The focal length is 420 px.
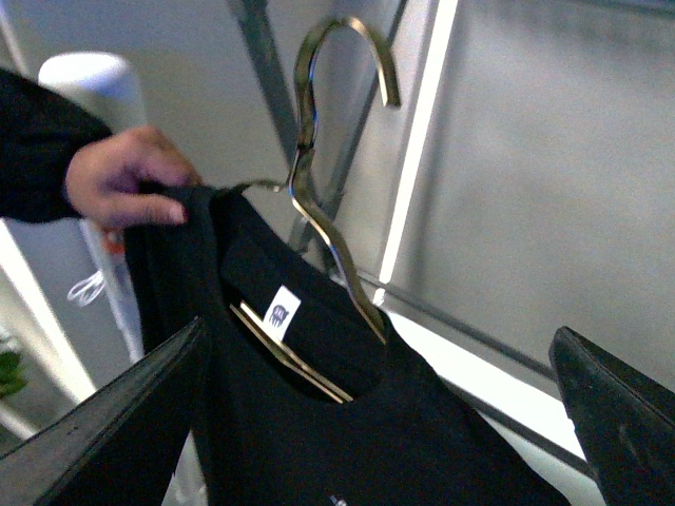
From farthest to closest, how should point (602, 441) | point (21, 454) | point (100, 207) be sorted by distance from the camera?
point (100, 207)
point (602, 441)
point (21, 454)

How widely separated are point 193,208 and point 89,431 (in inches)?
10.94

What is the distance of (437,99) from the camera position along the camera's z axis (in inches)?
40.38

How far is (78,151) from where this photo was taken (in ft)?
1.145

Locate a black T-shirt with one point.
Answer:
[317, 444]

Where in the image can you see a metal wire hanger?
(304, 117)

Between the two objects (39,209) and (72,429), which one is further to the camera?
(39,209)

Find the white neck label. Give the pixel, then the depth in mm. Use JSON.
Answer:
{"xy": [280, 310], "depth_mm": 271}

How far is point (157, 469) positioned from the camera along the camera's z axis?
0.080 metres

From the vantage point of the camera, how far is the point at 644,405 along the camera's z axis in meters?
0.073

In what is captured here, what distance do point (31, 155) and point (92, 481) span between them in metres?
0.369

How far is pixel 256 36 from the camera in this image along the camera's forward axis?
0.558 m

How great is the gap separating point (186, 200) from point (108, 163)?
0.074 m

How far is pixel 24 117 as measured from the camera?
0.335 m

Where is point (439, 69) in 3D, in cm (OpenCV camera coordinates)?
(23.5, -43.7, 96.2)

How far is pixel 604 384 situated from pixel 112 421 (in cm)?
8.9

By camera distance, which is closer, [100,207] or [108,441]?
[108,441]

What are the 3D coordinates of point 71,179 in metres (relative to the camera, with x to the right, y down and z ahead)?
(-0.220, -0.066, 0.346)

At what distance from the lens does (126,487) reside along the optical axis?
7.0 centimetres

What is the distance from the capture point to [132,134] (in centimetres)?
34.0
